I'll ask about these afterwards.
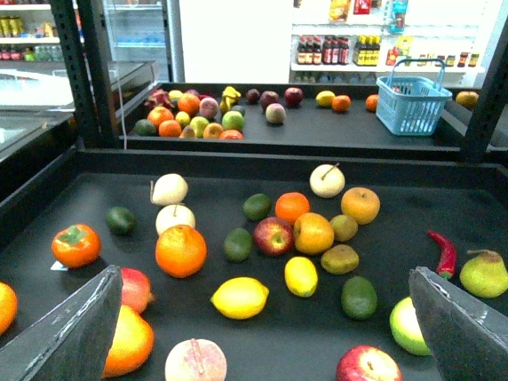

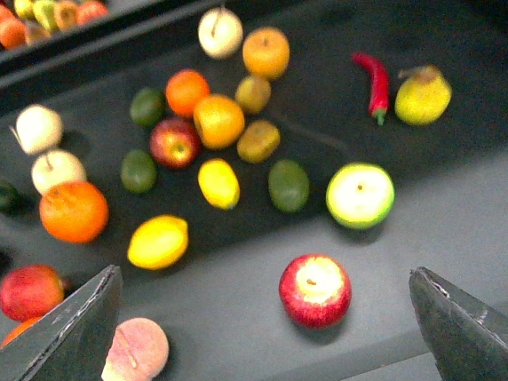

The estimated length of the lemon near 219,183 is 3.4 in.
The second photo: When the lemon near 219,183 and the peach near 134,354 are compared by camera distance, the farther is the lemon.
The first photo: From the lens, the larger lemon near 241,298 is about 23.6 in away.
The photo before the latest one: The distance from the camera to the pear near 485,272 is 25.6 in.
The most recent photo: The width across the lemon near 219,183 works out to 2.4 in.
